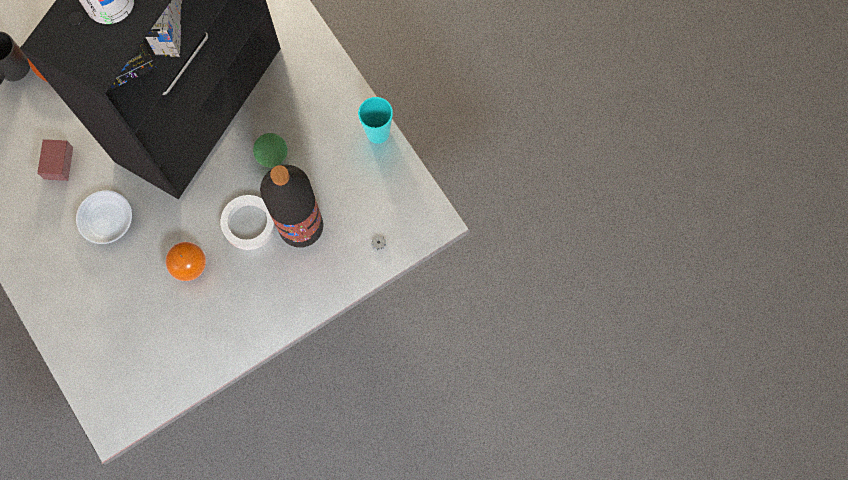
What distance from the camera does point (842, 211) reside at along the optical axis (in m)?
2.810

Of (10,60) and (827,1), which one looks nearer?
(10,60)

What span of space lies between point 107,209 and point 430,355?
906 mm

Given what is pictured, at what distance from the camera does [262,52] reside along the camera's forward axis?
88.73 inches

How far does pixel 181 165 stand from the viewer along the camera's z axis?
219.1 centimetres

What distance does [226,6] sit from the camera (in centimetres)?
209.2

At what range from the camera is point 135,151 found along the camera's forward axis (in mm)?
1955

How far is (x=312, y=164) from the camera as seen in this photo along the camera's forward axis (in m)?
2.195

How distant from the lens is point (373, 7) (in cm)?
297.2

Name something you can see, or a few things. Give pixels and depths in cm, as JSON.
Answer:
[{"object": "bottle", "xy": [292, 205], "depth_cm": 191.7}]

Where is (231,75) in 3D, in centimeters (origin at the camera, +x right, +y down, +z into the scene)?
(-38.7, -33.1, 224.1)

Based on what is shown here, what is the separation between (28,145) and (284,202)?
636 millimetres

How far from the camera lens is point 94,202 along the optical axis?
2167 millimetres

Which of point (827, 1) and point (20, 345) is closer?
point (20, 345)

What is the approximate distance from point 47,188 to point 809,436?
1.818 meters

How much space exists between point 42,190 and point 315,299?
23.01 inches

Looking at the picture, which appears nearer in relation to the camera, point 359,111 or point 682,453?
point 359,111

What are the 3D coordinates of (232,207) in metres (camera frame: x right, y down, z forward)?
(-0.369, -0.063, 2.148)
